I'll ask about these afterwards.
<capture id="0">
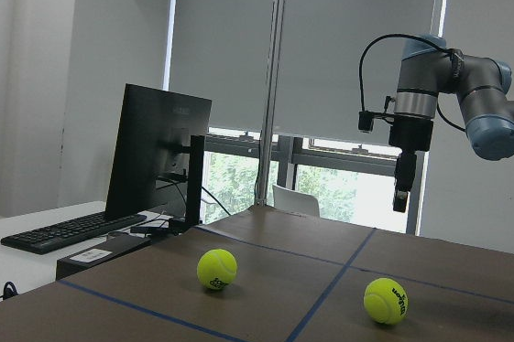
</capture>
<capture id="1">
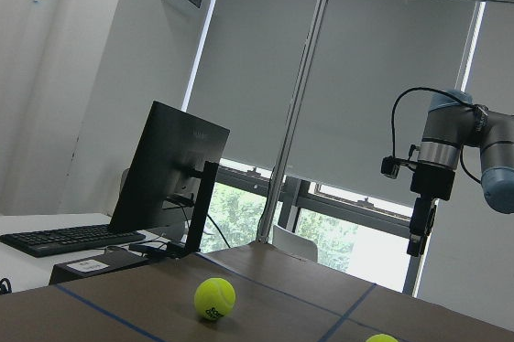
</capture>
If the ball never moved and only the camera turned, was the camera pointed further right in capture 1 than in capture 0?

Yes.

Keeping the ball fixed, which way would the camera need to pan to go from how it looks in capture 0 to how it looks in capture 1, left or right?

Right.

